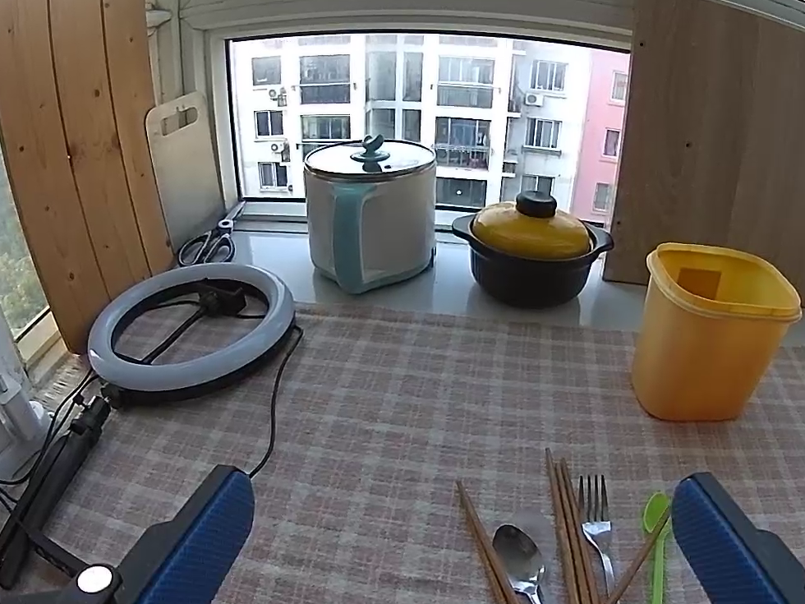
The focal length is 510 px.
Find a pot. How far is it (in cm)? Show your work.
Pixel: (529, 250)
Opposite edges: (471, 215), (583, 284)
Size in pixels = √((583 - 471)² + (284 - 215)²) = 132 px
Actual size ≈ 16.0 cm
Depth = focal length · actual size / size in pixels = 510 · 16.0 / 132 = 61.8 cm
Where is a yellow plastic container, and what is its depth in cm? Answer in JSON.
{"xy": [721, 310], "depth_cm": 37.0}
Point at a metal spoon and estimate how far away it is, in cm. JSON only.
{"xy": [520, 555], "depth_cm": 33.5}
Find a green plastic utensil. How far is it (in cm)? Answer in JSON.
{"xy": [657, 506], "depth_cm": 36.8}
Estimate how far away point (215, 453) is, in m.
0.397
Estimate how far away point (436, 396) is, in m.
0.478
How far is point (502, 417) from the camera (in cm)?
45.9
